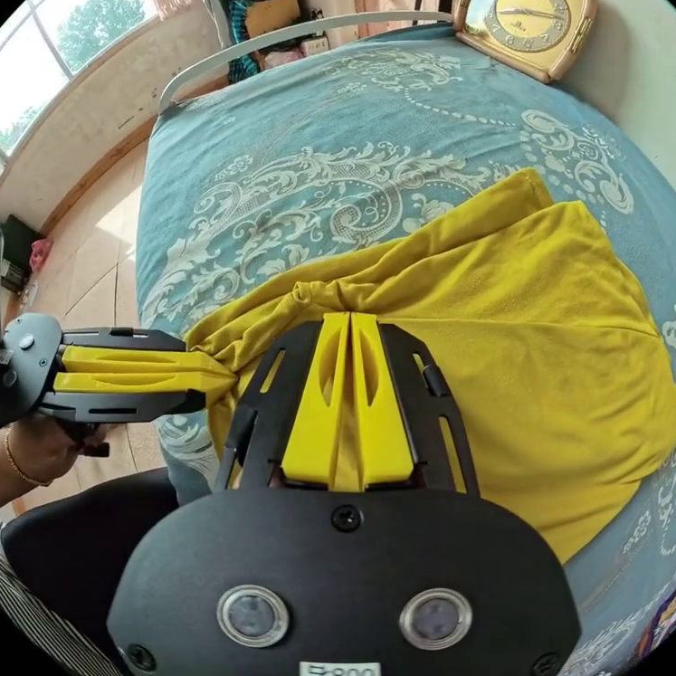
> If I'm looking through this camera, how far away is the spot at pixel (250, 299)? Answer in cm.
25.4
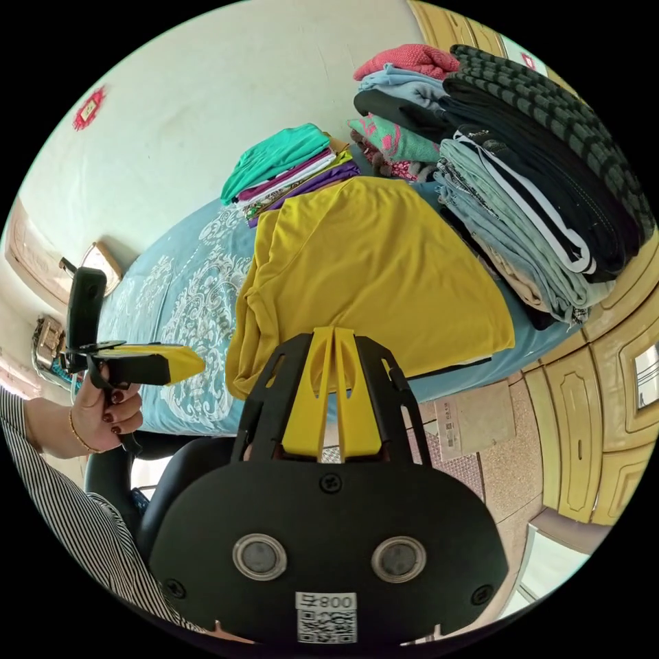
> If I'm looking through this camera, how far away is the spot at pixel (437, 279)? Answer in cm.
26.3
